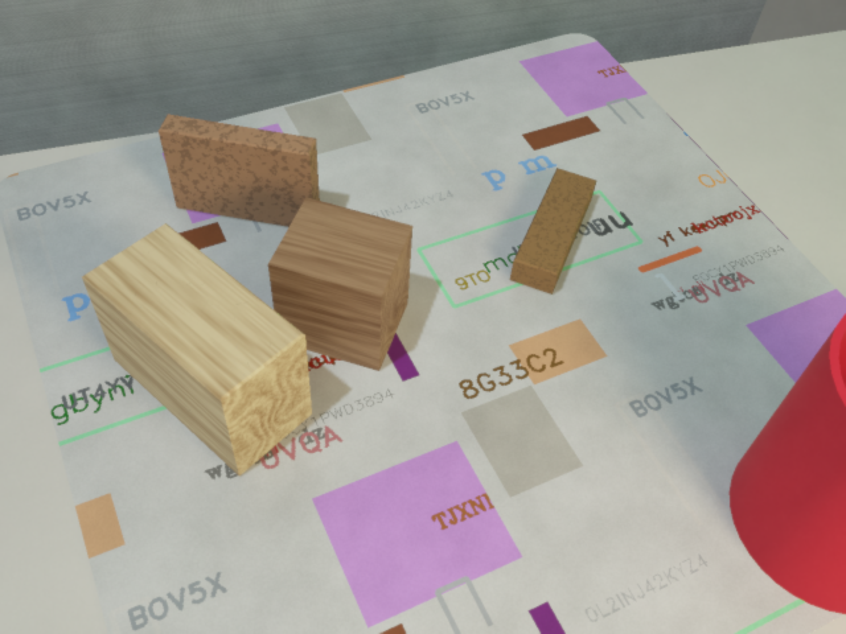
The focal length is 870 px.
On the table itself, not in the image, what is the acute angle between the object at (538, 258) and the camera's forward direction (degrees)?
18
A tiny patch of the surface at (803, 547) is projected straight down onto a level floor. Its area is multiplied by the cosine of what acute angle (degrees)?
90
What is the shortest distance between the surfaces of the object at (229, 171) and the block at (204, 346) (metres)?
0.06
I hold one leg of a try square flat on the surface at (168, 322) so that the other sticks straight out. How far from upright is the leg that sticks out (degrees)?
0
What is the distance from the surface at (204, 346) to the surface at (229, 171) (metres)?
0.12
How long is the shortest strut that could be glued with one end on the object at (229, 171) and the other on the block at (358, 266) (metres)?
0.03
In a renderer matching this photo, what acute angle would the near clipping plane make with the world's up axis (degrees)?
52
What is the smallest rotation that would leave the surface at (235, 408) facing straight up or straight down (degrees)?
90
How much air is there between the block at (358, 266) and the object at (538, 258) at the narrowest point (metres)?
0.05
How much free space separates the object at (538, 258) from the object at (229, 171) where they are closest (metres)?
0.10
